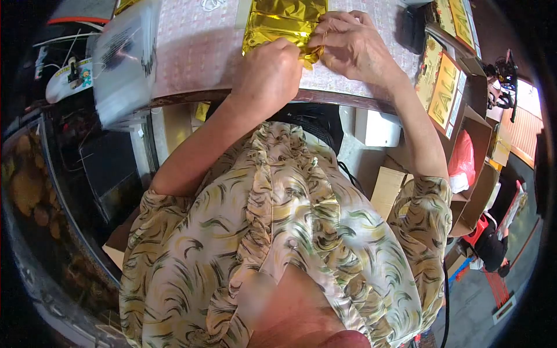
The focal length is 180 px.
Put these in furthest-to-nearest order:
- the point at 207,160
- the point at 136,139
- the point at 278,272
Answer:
the point at 136,139, the point at 207,160, the point at 278,272

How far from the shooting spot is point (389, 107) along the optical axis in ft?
0.88

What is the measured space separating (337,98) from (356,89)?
1.67 inches

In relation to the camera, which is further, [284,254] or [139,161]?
[139,161]

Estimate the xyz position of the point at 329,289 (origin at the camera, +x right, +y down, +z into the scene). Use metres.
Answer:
(0.052, 0.109, 0.138)

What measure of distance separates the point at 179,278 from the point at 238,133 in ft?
0.59

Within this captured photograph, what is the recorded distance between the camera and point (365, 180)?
1124 mm

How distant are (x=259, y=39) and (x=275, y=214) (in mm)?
274

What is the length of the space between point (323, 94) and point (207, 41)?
0.769 feet

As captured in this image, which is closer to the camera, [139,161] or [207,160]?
[207,160]

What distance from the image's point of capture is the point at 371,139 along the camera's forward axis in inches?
33.63

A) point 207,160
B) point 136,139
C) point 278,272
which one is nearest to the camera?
point 278,272

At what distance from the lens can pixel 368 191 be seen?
3.807ft

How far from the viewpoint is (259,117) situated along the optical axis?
213mm

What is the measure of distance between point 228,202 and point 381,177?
98.4cm

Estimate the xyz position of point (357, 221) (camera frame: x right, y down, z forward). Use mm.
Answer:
(93, 55, 181)

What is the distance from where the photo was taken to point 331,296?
5.22 inches

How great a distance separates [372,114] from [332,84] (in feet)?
2.21

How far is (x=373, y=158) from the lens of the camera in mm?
1042

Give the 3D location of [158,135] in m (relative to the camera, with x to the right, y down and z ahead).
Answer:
(-0.814, -0.269, 1.046)

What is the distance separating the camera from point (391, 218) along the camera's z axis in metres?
0.25

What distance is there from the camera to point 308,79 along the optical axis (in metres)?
0.27
